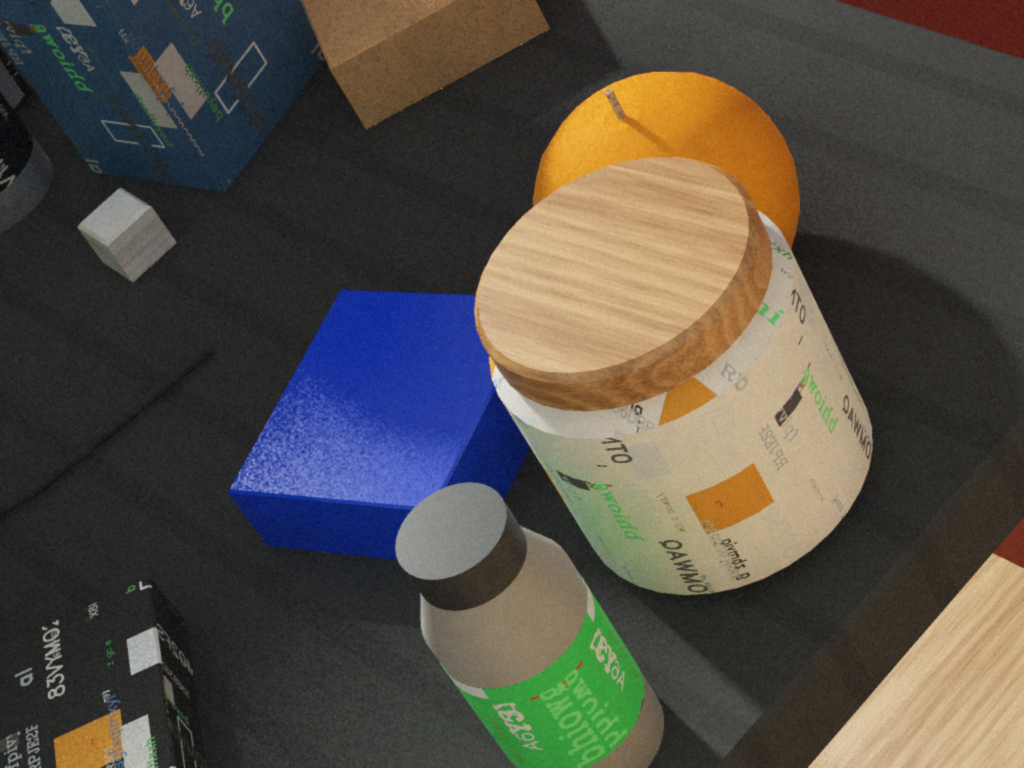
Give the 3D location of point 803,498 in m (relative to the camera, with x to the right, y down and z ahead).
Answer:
(0.078, 0.031, 0.704)

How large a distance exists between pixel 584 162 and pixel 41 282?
0.274 meters

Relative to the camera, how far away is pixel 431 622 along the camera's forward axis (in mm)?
658

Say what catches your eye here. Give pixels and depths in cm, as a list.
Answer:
- cube [127, 234]: 91.8 cm
- bottle [525, 637]: 65.1 cm

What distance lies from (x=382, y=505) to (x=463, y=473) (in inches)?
0.99

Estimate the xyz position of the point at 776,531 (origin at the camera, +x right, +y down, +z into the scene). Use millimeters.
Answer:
(71, 39, 705)

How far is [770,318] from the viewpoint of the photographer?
0.677 m

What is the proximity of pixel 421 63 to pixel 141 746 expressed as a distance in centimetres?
28.9

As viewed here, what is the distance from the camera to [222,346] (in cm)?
88.5

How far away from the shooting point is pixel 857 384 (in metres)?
0.756

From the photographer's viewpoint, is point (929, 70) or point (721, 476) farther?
point (929, 70)

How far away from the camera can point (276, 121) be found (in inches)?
37.66

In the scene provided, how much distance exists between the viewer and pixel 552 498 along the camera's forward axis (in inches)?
30.53

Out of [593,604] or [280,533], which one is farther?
[280,533]

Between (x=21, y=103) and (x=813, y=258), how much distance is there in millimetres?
377

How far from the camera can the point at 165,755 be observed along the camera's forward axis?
0.736 metres

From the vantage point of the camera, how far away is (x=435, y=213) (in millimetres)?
886

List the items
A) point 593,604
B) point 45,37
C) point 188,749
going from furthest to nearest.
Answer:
point 45,37 → point 188,749 → point 593,604
